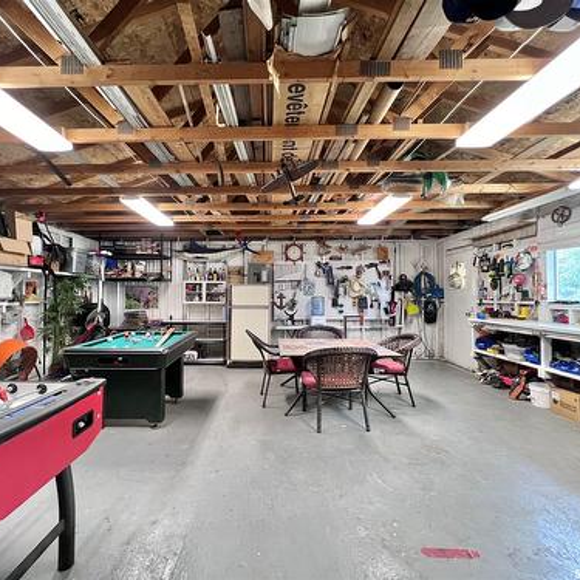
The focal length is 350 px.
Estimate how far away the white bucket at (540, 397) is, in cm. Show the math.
Edges: (540, 382), (540, 408)
Physical size ~ 33.1 cm
Apparent size = 408 - 382 = 26 px
Depth = focal length * physical size / apparent size = 350 * 33.1 / 26 = 445.6 cm
